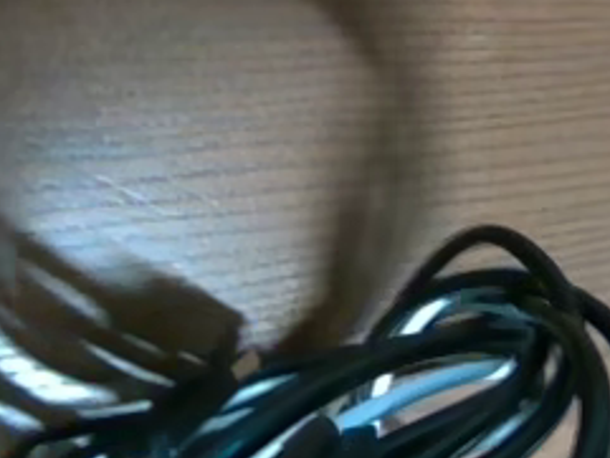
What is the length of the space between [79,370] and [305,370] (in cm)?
5.0

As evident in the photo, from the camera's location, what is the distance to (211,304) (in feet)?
0.691

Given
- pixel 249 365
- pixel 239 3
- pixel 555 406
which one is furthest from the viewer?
pixel 249 365

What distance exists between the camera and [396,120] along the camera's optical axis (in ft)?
0.701

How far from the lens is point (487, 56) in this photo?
0.217m

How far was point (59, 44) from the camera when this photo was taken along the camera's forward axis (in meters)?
0.186

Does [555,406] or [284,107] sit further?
[284,107]

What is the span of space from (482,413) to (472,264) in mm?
67

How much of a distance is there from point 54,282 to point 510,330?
0.329 feet

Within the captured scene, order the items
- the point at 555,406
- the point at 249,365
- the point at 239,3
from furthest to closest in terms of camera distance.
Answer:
the point at 249,365 > the point at 239,3 > the point at 555,406

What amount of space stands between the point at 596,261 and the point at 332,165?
0.310 ft

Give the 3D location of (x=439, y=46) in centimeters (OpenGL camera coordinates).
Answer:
(3.5, 4.8, -21.2)

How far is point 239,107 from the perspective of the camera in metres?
0.200

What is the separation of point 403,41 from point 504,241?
0.060 meters

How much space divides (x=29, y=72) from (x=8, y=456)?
0.085 metres

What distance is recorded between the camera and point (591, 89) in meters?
0.231

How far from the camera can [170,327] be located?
0.685 ft

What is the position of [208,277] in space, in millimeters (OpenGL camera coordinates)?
(-21, -11, -209)

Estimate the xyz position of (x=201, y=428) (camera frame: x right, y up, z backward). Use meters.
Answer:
(-0.022, -0.045, -0.199)

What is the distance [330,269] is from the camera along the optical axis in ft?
0.716

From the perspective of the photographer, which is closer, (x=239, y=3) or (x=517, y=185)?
(x=239, y=3)

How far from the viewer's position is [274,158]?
0.676ft

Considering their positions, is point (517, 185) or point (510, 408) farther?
point (517, 185)
